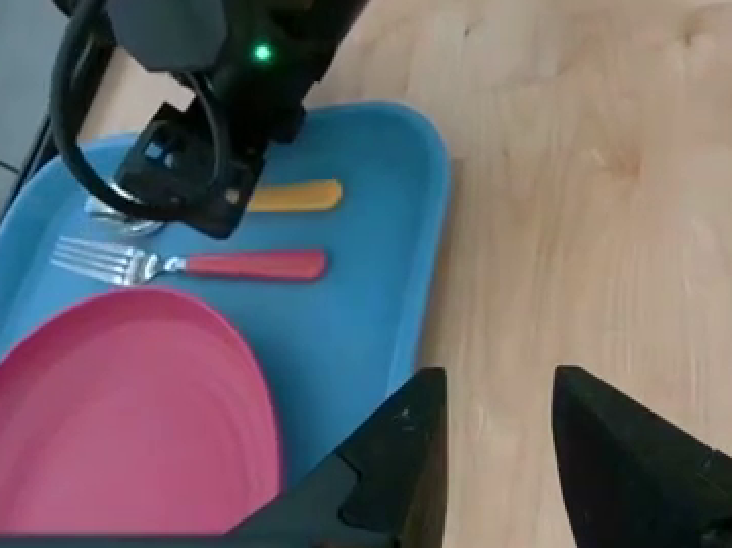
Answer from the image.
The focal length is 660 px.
If I'm looking through this camera, how far away is the spot at (119, 526) in inches? No need to be exact. Answer in a sentence.
By my estimate, the spot at (119, 526) is 14 inches from the camera.
Can you tell how far the spot at (119, 94) is from the camera in inches? No need to be exact. Answer in a sentence.
Measured from the camera, the spot at (119, 94) is 22 inches away.
Report the depth value at the spot at (43, 7). Use inches. No need to be exact. Answer in a sentence.
Looking through the camera, the spot at (43, 7) is about 116 inches away.
So how far away from us is the spot at (184, 149) in this picture in inches? No need to be exact. Answer in a sentence.
The distance from the camera to the spot at (184, 149) is 12 inches.
Need depth of the spot at (392, 333) from the camera. Use inches. No need to be exact. Answer in a sentence.
From the lens, the spot at (392, 333) is about 13 inches away.
Let me know whether the spot at (690, 62) is farther from the camera than 30 inches. (yes/no)
No
how far away is the spot at (688, 133) from the camera in this shot
Use inches. No need to be exact. Answer in a sentence.
The range from the camera to the spot at (688, 133) is 12 inches.
